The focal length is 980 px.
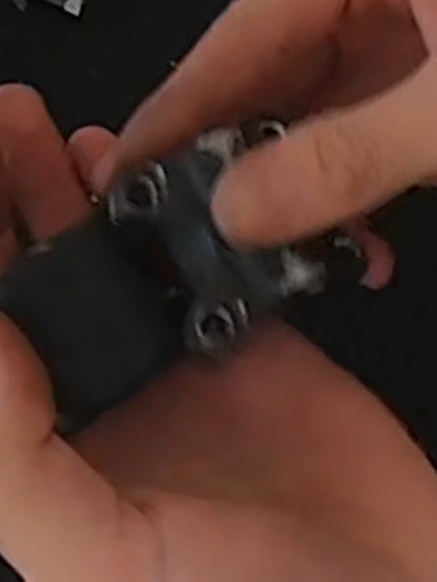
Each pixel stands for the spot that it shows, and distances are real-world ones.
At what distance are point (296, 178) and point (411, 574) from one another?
0.081 m

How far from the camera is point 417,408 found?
300 millimetres

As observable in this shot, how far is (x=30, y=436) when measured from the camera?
0.599 ft

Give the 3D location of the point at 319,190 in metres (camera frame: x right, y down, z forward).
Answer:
(0.019, -0.019, 0.188)

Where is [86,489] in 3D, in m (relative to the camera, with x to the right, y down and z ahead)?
(-0.023, 0.035, 0.183)

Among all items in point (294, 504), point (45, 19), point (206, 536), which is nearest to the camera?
point (206, 536)

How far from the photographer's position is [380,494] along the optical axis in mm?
209

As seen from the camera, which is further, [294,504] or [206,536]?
[294,504]

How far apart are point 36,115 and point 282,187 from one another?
6.6 centimetres

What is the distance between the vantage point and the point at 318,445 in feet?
0.708

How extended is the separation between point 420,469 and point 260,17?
104 millimetres

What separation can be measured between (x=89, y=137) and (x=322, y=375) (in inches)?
3.07

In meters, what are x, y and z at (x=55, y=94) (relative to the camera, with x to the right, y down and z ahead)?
(-0.055, -0.067, 0.333)

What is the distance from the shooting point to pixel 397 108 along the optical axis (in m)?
0.189

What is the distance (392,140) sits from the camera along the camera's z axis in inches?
7.40

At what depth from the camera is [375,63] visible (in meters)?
0.236

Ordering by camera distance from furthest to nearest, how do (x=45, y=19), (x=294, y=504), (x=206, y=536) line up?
(x=45, y=19), (x=294, y=504), (x=206, y=536)

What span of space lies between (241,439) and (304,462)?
0.015m

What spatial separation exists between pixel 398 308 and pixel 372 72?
91 mm

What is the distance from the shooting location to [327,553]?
0.187m

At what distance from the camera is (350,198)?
190 millimetres
